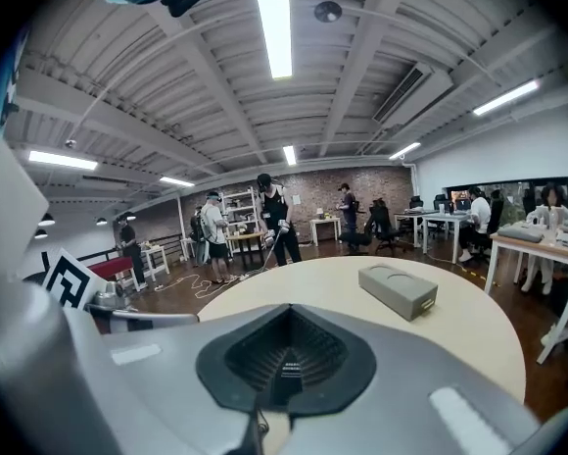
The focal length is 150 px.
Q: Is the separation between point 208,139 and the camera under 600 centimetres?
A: yes
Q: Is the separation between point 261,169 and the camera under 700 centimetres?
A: yes
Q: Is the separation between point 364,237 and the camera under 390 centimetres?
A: yes
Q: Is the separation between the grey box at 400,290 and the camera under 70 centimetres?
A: yes
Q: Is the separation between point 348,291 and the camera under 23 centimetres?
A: no
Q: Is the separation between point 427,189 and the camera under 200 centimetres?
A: no
